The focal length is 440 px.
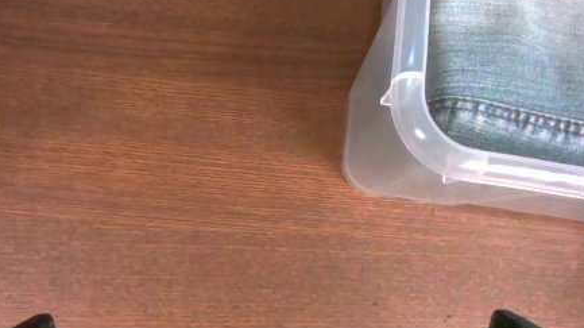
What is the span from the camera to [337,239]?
0.276 m

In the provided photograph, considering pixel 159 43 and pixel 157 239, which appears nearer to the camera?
pixel 157 239

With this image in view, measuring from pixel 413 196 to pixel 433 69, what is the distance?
0.346 ft

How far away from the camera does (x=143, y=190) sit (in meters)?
0.263

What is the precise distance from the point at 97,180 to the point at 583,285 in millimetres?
325

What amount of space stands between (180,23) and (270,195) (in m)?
0.131

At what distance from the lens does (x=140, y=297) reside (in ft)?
0.810

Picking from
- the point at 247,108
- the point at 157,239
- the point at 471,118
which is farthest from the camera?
the point at 247,108

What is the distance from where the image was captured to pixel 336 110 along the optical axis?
0.300 metres

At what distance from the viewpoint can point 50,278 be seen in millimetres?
241

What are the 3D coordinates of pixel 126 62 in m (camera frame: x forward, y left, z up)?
(0.283, 0.108, 0.065)

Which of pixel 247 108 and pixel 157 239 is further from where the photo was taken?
pixel 247 108

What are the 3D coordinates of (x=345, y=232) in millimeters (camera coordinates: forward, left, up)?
(278, -34, -44)

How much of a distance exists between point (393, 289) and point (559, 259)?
0.122 metres

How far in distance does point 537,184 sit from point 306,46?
0.581 feet

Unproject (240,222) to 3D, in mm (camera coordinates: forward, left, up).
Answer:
(268, 32, -36)

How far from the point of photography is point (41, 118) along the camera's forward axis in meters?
0.264

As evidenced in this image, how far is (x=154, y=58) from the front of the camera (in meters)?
0.287

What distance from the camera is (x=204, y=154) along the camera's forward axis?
27.6 centimetres

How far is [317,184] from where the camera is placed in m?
0.284

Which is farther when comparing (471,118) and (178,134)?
(178,134)

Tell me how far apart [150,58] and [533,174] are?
0.756 ft

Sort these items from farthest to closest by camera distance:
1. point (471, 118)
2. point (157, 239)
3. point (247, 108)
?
point (247, 108), point (157, 239), point (471, 118)
